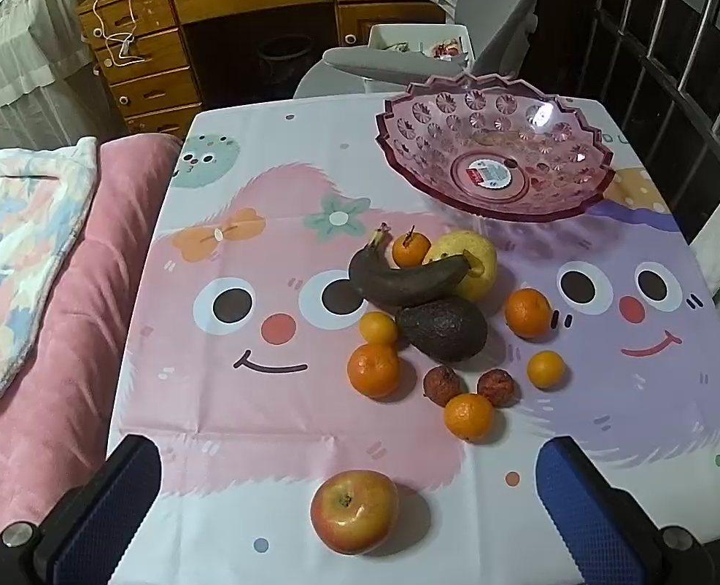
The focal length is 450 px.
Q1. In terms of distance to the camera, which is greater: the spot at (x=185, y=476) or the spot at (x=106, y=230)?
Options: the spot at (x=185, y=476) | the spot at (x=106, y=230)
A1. the spot at (x=106, y=230)

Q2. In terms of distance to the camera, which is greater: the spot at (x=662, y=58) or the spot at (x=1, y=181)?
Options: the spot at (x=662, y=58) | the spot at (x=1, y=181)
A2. the spot at (x=1, y=181)

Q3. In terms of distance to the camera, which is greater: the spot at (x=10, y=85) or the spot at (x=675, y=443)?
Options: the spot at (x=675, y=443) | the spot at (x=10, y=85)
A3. the spot at (x=10, y=85)

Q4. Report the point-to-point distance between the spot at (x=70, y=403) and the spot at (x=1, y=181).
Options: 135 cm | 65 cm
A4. 65 cm

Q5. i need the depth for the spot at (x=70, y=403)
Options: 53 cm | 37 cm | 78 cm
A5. 53 cm

